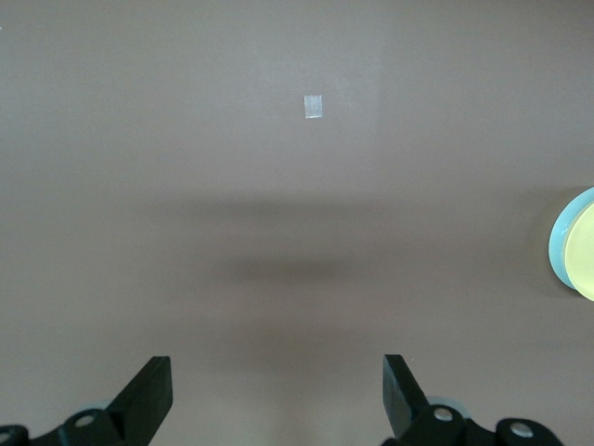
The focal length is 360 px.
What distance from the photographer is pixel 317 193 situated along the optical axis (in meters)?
0.534

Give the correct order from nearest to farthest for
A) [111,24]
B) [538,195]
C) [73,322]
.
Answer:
1. [111,24]
2. [538,195]
3. [73,322]

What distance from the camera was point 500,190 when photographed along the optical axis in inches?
21.10

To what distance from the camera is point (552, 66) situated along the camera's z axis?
49.0 centimetres

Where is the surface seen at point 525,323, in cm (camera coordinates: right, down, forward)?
(37.4, 16.0, 59.0)

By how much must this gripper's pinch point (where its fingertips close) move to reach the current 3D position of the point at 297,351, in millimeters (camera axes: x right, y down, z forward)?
(6, 144, 431)

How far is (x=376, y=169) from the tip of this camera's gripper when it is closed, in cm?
40.8

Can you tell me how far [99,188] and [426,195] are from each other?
1.590ft

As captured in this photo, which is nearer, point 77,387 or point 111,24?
point 111,24

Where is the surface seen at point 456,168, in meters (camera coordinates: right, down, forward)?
(0.229, -0.086, 0.526)

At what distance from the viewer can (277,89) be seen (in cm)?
49.4

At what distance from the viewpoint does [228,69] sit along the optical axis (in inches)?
19.17

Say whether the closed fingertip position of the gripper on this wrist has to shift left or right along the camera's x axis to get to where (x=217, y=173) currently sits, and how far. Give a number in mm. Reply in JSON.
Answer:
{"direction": "left", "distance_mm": 110}

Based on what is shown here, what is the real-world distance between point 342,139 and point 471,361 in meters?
0.432

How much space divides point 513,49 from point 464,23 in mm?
78

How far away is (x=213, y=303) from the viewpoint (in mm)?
574

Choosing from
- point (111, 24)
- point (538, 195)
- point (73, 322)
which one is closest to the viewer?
point (111, 24)

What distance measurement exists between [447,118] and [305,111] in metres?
0.201

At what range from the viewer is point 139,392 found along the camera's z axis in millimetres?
122

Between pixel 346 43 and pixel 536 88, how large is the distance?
274 millimetres

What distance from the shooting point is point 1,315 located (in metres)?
0.577

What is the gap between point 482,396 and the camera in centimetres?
62.5

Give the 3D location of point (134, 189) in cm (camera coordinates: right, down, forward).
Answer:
(-24.5, -5.6, 52.9)

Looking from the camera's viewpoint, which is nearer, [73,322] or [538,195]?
[538,195]

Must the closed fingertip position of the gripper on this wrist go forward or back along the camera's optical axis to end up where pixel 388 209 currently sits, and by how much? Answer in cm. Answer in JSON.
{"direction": "forward", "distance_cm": 37.7}

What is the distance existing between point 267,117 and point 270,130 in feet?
0.059

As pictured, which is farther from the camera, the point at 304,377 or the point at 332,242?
the point at 304,377
